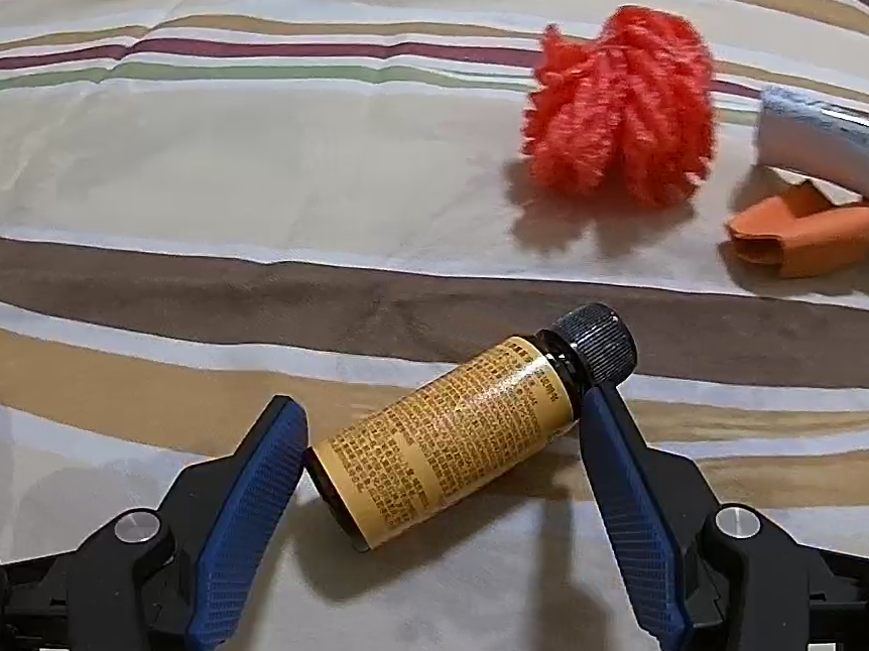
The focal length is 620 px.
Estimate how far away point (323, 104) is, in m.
0.224
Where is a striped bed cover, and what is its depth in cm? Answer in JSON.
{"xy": [50, 200], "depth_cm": 18.8}
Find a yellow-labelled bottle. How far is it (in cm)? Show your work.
Location: (456, 443)
Endpoints: (452, 371), (507, 471)
Span in pixels = √((507 − 452)² + (471 − 371)²) = 114 px
Physical span ≈ 2.2 cm
Depth = focal length × physical span / span in pixels = 620 × 2.2 / 114 = 12.0 cm
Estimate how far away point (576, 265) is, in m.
0.174
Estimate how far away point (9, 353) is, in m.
0.146
